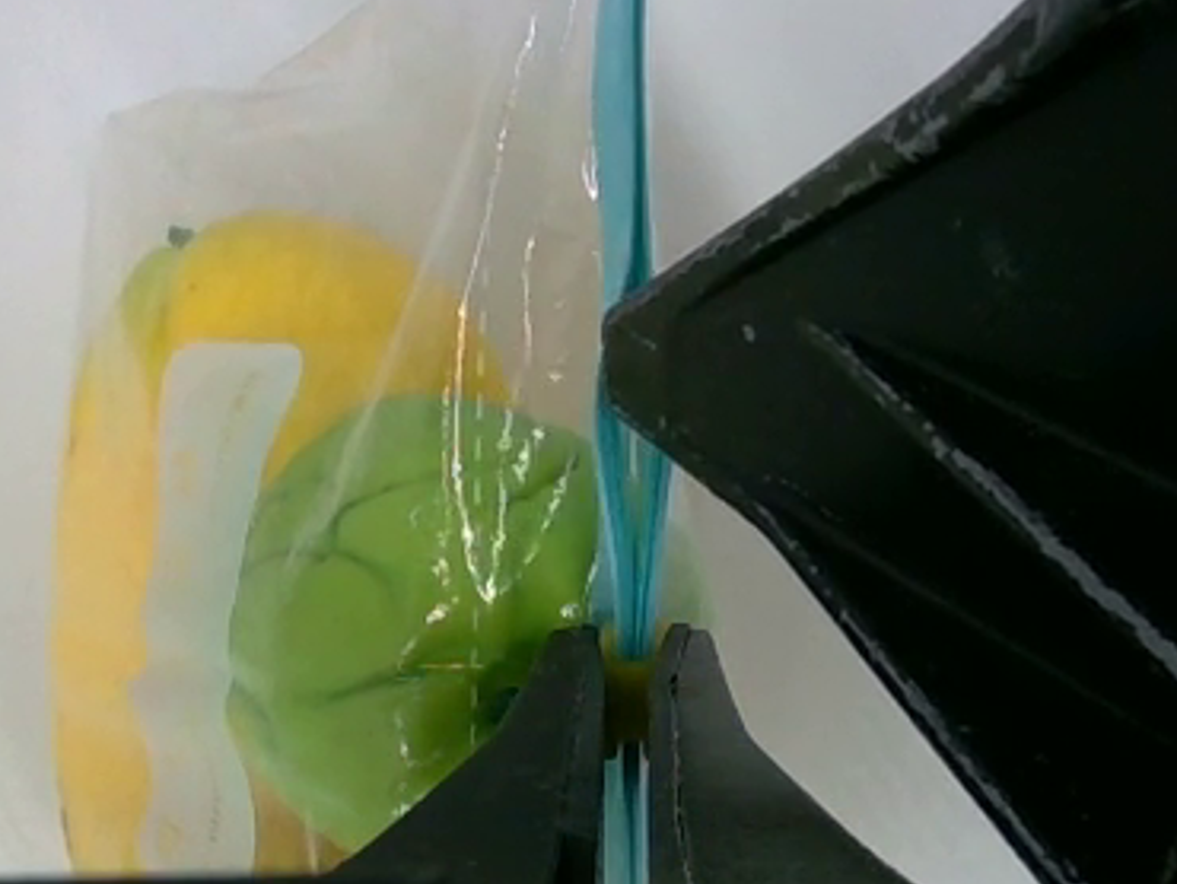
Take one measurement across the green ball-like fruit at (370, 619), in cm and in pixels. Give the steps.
Real size ≈ 5.6 cm
Opposite edges: (248, 757), (542, 427)
Size in pixels = sqrt((542 - 248)^2 + (757 - 427)^2) = 442 px
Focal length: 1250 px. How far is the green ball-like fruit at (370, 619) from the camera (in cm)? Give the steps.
Distance = focal length * real size / size in pixels = 1250 * 5.6 / 442 = 15.8 cm
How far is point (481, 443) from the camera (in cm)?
15.2
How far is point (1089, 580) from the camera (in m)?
0.093
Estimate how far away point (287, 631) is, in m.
0.150
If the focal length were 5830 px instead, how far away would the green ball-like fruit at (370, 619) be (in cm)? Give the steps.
Distance = focal length * real size / size in pixels = 5830 * 5.6 / 442 = 73.9 cm
